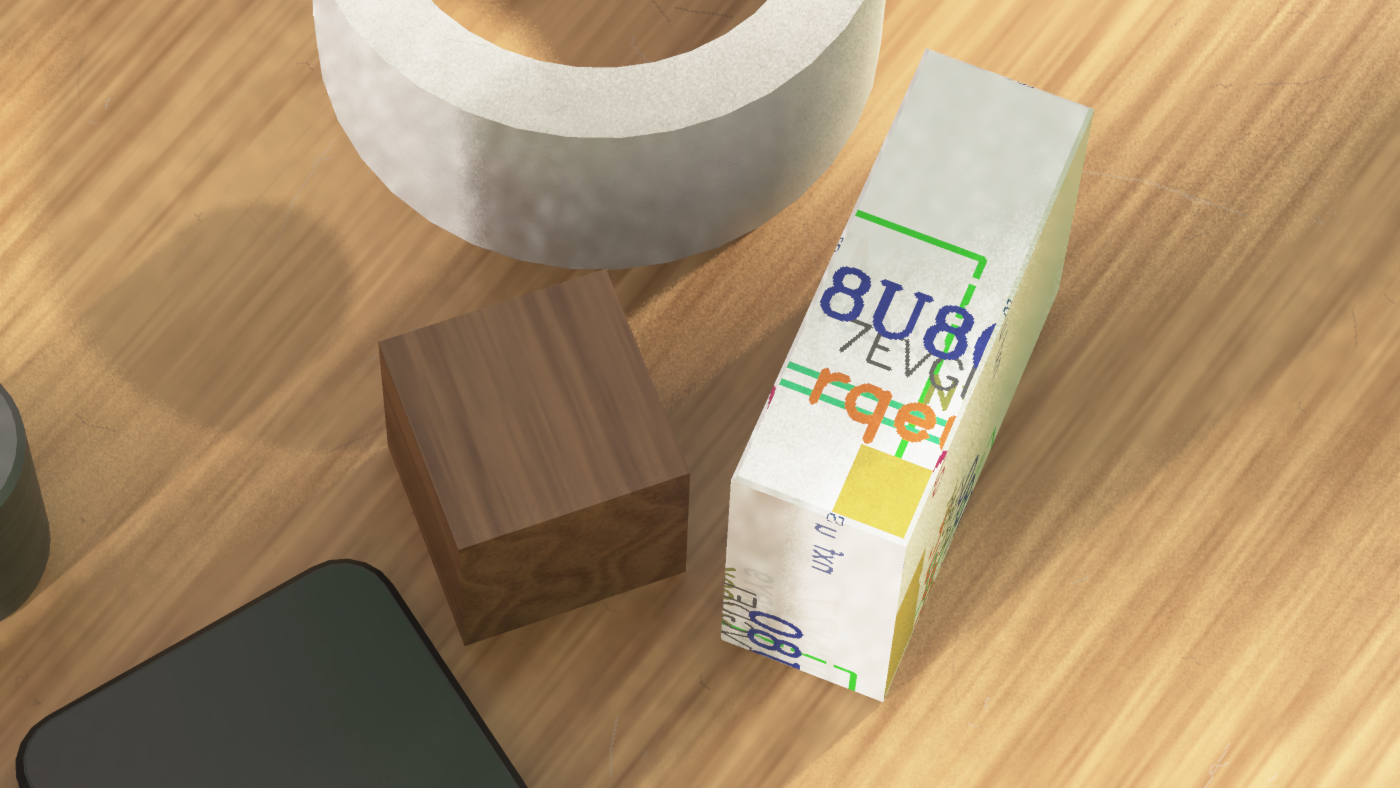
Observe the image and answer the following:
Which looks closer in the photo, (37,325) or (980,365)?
(980,365)

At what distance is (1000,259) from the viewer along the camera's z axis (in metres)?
0.750

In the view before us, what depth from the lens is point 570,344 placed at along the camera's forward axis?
0.771 m

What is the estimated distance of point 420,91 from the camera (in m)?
0.784

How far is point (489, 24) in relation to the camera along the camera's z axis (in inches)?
33.23

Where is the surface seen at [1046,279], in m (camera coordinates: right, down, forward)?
(0.059, -0.020, 0.792)

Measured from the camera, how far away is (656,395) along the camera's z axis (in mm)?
767

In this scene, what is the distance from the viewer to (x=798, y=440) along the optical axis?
73.5cm

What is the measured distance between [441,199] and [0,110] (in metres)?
0.084

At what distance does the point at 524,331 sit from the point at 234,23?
0.351 ft

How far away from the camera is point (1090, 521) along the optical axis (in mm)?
803

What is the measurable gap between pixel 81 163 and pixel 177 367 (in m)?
0.045

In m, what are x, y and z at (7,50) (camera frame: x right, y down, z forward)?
(-0.126, -0.062, 0.840)

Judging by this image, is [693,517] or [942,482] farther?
[693,517]

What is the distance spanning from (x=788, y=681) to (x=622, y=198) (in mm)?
88

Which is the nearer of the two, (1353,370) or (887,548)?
(887,548)

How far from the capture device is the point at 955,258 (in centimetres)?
75.0

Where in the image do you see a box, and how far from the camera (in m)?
(901, 374), 0.741 m
